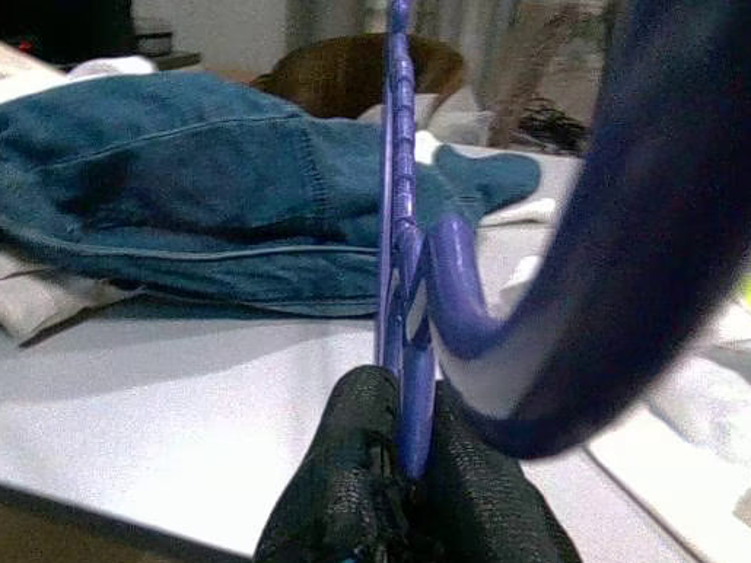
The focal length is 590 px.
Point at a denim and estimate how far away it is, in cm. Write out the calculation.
Position in the image: (191, 185)
Opposite edges: (159, 289), (190, 72)
Span in the image = sqrt((190 - 159)^2 + (289 - 72)^2) = 219 px
True span: about 12.7 cm
Distance from the camera = focal length * true span / span in the image = 590 * 12.7 / 219 = 34.2 cm
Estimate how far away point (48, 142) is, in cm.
28.5
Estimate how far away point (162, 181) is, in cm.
31.5
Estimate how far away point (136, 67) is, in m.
0.408
